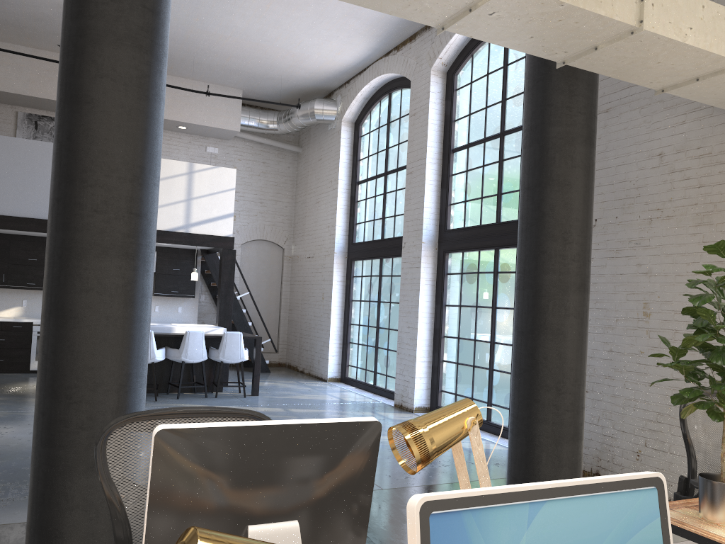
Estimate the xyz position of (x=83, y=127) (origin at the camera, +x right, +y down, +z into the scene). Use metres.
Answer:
(-1.36, -0.75, 3.06)

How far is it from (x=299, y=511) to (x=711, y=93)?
4.24 metres

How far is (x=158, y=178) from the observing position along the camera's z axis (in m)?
3.35

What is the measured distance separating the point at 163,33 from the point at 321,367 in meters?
8.72

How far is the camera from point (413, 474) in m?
1.53

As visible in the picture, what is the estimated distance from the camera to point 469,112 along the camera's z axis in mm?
8322

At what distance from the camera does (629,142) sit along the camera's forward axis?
554cm

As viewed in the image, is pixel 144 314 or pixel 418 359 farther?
pixel 418 359

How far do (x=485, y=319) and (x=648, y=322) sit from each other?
2665mm

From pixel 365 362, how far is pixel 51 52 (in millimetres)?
7494

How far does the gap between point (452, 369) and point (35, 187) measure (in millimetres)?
6343

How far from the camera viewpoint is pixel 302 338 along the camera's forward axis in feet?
41.0

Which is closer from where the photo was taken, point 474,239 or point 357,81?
point 474,239

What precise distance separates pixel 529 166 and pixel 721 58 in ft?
4.41

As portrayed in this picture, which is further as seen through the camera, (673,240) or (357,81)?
(357,81)

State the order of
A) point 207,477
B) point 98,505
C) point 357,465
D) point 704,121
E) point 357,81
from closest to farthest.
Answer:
point 207,477
point 357,465
point 98,505
point 704,121
point 357,81

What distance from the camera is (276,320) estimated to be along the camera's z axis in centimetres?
1331

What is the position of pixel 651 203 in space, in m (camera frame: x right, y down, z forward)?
(2.44, -0.66, 5.29)

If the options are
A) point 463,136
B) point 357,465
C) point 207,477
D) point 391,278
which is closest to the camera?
point 207,477

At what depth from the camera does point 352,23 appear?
8.93 meters

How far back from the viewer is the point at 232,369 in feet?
40.7

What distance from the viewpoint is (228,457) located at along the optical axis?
1.23 m

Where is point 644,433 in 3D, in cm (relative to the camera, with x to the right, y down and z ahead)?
(234, 126, 521)
